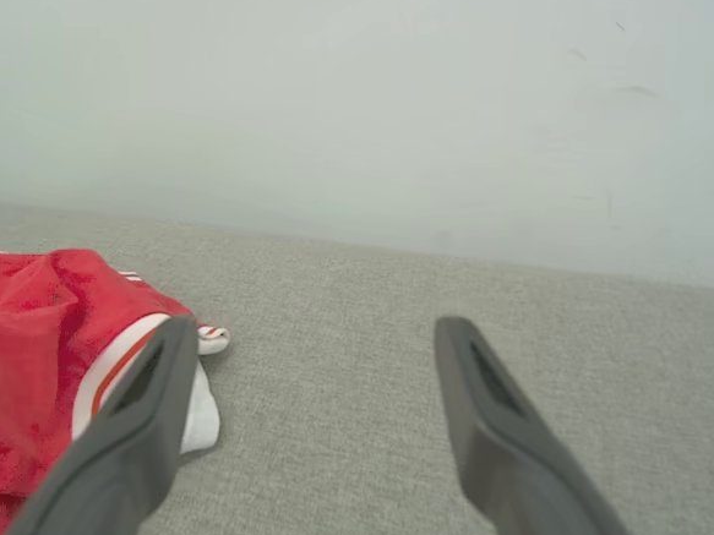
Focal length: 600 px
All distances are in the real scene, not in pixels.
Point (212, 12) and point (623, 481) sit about 49.9 cm from each other.
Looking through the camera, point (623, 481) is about 26.0 cm away.
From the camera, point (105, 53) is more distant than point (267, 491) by 34.2 cm.
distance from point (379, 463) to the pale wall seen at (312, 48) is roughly 40.7 cm
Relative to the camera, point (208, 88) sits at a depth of 58.7 cm.
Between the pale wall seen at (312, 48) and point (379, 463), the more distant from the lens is the pale wall seen at (312, 48).
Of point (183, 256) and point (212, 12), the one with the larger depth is point (212, 12).
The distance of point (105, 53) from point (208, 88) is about 11.1 cm.
